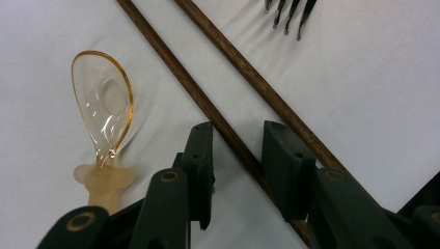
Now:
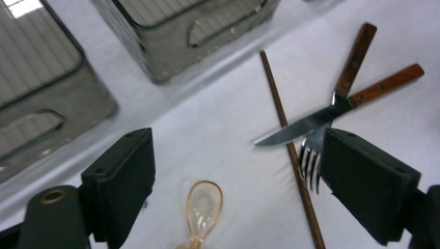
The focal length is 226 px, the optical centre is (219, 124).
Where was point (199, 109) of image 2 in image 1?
out of view
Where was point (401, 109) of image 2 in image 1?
out of view
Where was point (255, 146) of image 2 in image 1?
out of view
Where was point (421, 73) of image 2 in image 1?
out of view
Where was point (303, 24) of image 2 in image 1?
out of view
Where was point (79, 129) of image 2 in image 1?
out of view
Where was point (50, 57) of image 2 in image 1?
out of view
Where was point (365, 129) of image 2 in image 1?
out of view
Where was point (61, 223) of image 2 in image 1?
on the gripper
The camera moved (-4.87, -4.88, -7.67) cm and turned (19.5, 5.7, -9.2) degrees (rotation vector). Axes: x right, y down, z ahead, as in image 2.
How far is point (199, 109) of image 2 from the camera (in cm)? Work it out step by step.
Match in image 1: out of view, so can't triangulate
Depth by eye ≈ 20.3 cm
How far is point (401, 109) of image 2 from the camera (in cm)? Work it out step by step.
Match in image 1: out of view, so can't triangulate
Depth by eye ≈ 23.0 cm
